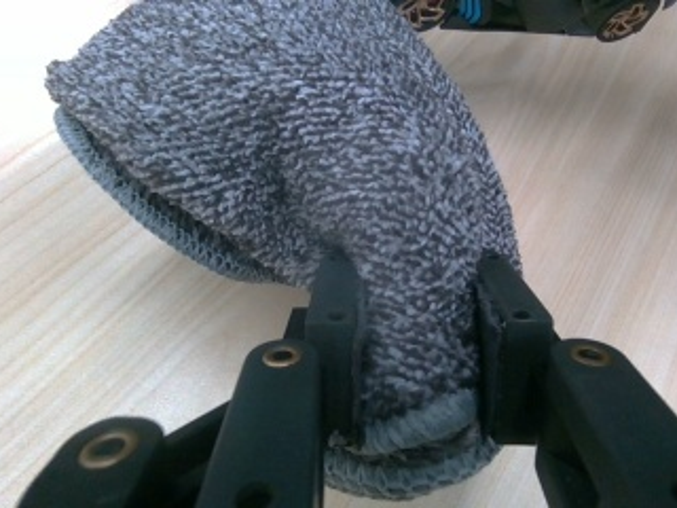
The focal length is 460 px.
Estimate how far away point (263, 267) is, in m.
0.123
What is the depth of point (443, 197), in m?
0.093
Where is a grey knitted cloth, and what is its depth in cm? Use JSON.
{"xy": [265, 117], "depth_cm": 9.5}
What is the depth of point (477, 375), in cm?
8.6
